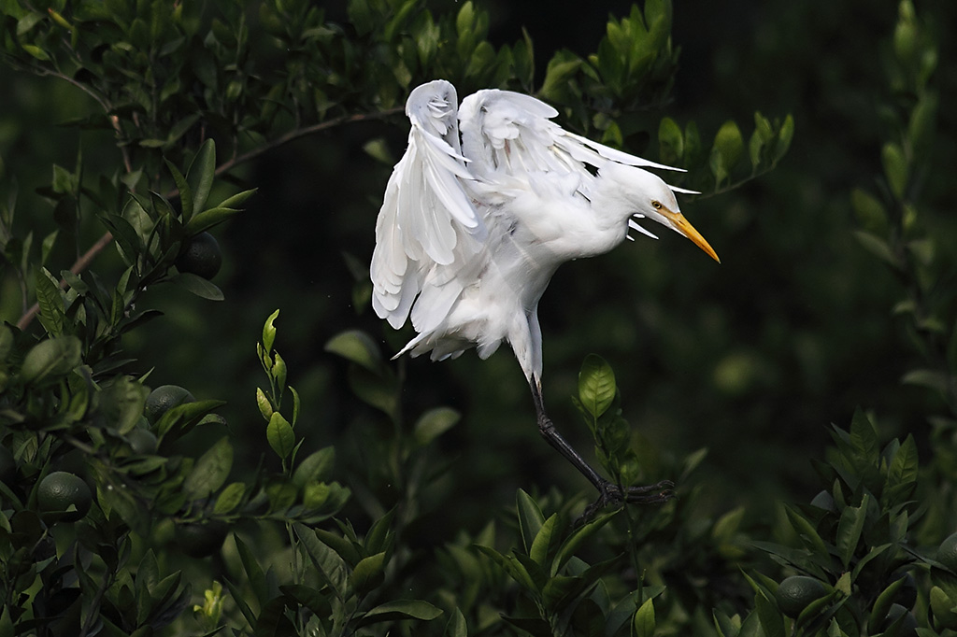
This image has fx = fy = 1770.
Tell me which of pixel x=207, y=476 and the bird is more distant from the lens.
The bird
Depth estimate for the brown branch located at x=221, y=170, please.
5.0 feet
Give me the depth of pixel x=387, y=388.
5.5 feet
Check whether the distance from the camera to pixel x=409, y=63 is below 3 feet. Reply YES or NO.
NO
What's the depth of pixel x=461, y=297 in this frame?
4.5 feet
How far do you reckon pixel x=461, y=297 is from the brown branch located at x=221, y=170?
0.9 feet
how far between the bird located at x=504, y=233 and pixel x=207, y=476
1.0 feet
